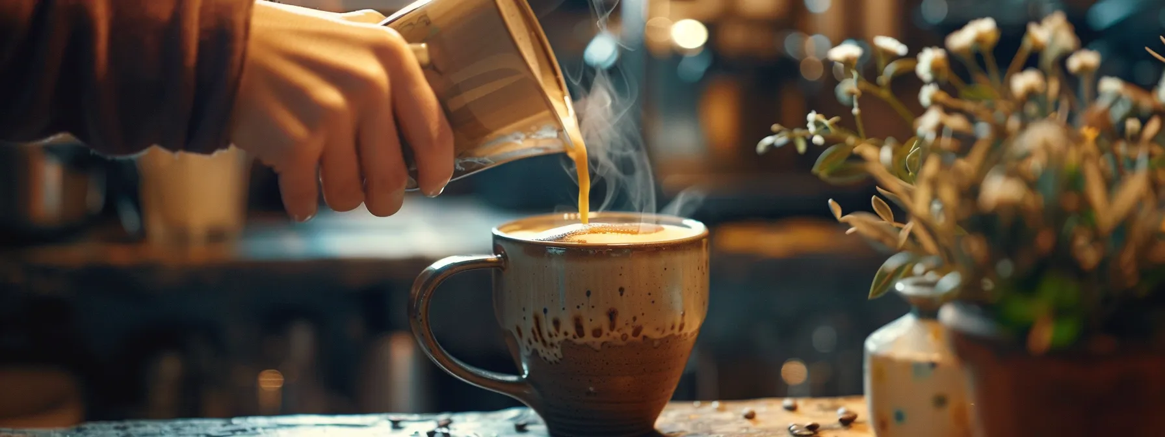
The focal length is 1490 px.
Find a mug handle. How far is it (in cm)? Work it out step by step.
Position in the image: (436, 348)
Opposite edges: (428, 267), (526, 403)
Size in the image = sqrt((526 - 428)**2 + (403 - 267)**2) = 168 px
True size ~ 6.9 cm
Distance from the camera = focal length * true size / size in the image = 1490 * 6.9 / 168 = 61.2 cm
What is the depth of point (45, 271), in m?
1.180
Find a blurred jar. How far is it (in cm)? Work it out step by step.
Position in the image: (194, 195)
Opposite edges: (141, 198), (246, 191)
Size in the image = sqrt((246 - 141)**2 + (198 - 191)**2) = 105 px
True size ~ 8.9 cm
Distance from the camera = focal length * true size / size in the image = 1490 * 8.9 / 105 = 126.3 cm
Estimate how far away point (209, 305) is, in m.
1.223
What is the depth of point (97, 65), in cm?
56.5
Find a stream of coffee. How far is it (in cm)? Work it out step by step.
Position in the image: (579, 168)
Opposite edges: (571, 120), (588, 222)
Size in the image = sqrt((588 - 571)**2 + (222 - 120)**2) = 103 px
True size ~ 4.5 cm
Distance from the camera = focal length * true size / size in the image = 1490 * 4.5 / 103 = 65.1 cm
